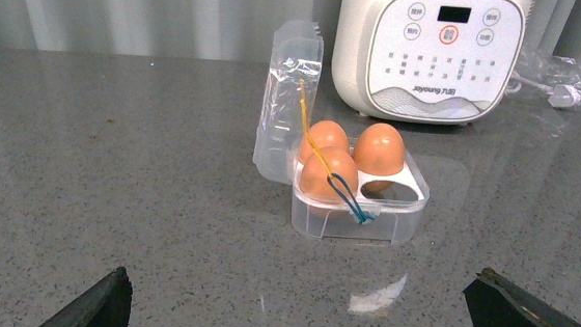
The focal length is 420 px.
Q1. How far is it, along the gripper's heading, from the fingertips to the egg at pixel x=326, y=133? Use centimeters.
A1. Approx. 23.5 cm

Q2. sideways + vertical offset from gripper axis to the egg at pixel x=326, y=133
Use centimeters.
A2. 4.3 cm right, then 5.3 cm down

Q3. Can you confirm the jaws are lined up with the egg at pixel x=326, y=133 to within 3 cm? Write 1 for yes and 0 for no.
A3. 0

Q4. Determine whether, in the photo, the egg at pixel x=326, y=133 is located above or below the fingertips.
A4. Above

